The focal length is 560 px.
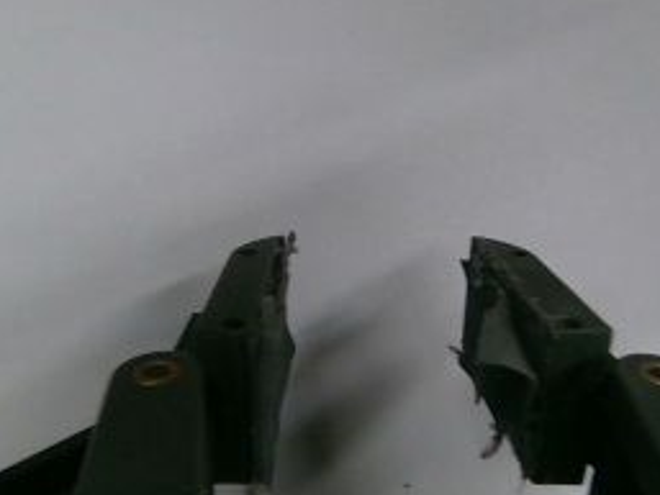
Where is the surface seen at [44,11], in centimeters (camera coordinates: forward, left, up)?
(15.0, 7.7, 6.3)

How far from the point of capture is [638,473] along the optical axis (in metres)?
0.062

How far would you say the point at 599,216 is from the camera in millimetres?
149

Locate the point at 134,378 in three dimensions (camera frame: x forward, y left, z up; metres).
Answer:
(0.069, 0.024, -0.016)

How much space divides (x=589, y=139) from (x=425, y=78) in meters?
0.050

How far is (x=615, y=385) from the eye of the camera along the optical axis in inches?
2.78

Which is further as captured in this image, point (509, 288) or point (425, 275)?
point (425, 275)

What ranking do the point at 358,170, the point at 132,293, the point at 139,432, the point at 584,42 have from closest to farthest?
the point at 139,432 → the point at 132,293 → the point at 358,170 → the point at 584,42

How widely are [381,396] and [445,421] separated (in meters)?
0.015

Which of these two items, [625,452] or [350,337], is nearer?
[625,452]

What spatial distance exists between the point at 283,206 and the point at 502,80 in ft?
0.256

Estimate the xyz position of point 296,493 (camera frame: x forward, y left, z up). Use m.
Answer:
(0.110, 0.007, -0.049)

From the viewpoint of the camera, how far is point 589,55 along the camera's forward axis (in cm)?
17.4

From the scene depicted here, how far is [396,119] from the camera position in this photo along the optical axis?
153 mm

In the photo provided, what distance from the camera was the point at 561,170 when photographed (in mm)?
153

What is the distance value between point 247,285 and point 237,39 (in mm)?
97

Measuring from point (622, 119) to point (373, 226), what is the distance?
87 mm

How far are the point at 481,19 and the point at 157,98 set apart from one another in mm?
101

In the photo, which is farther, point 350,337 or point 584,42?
point 584,42

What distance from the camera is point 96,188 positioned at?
0.131 metres

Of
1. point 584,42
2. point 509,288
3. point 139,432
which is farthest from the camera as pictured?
point 584,42

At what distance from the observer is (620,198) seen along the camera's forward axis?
0.152 m

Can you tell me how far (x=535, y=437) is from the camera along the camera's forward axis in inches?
3.03
